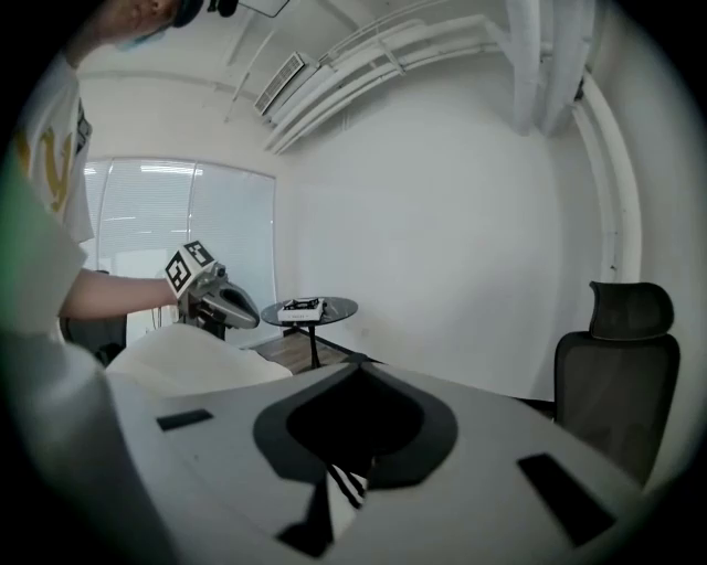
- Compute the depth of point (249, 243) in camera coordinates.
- I'd say 201.2 centimeters.
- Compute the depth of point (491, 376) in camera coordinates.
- I'd say 97.0 centimeters.
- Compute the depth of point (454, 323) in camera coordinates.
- I'd say 115.2 centimeters.
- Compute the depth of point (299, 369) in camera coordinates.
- I'd say 161.9 centimeters.
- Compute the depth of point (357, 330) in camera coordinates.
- I'd say 176.8 centimeters.
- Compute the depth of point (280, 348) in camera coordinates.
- I'd say 204.0 centimeters.
